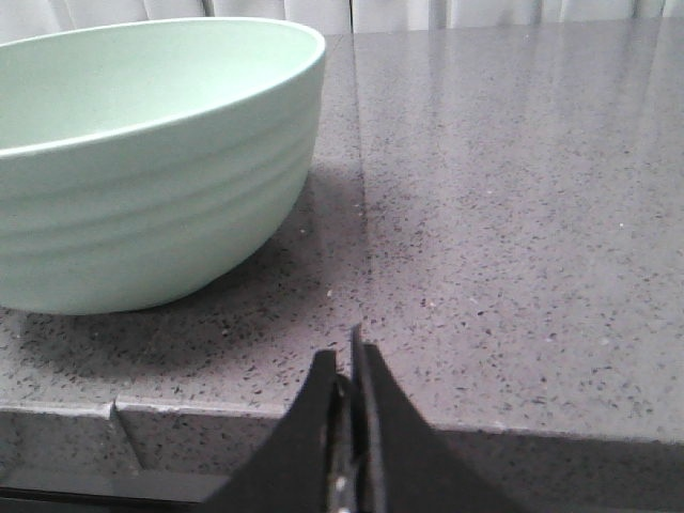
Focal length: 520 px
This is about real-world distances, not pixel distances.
### how far is it the point at (632, 488) to the point at (460, 309)
A rough figure will do.
Around 8 cm, point to point.

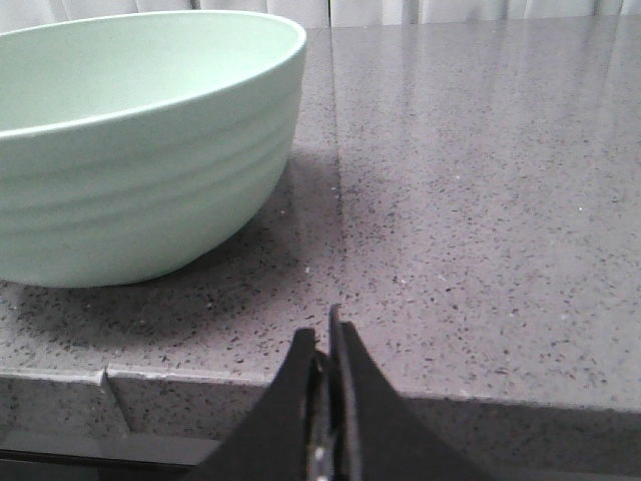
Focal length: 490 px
### how far is it the point at (570, 171) to the point at (166, 159)
A rough figure will do.
Around 25 cm, point to point.

